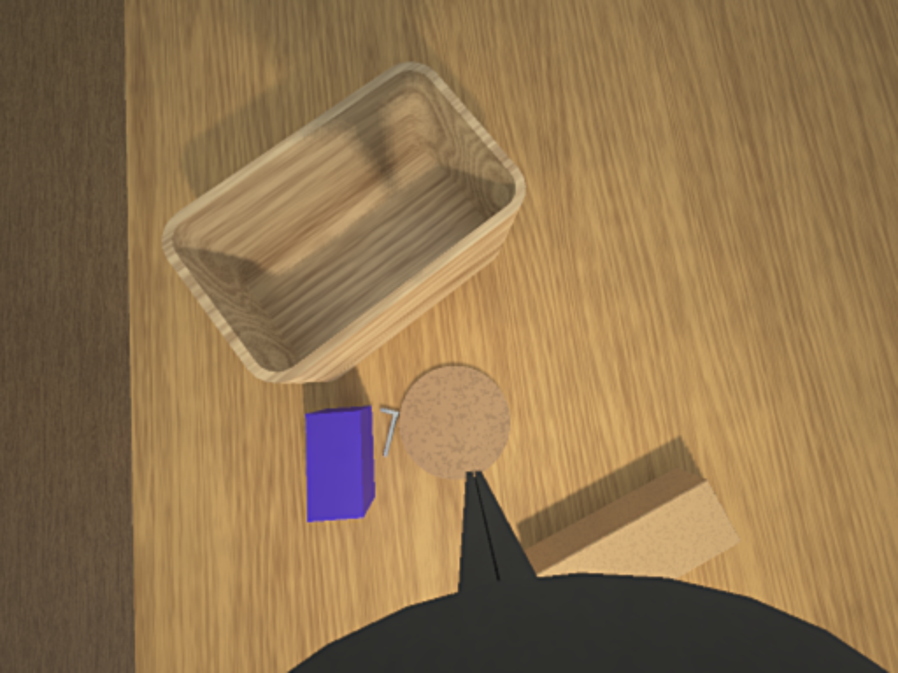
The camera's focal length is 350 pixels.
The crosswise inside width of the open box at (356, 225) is 11.8 centimeters.
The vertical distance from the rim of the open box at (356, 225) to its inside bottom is 8.4 centimeters.
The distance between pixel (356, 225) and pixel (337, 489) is 21.6 centimeters.
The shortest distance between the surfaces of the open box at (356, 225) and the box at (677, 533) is 20.5 centimeters.
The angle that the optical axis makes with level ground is 83°.
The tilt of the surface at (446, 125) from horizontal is 90°.
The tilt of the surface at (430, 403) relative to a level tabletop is 0°.
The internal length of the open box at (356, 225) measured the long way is 19.9 centimeters.
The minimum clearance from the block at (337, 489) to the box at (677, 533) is 12.7 centimeters.
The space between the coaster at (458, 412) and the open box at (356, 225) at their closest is 4.3 centimeters.
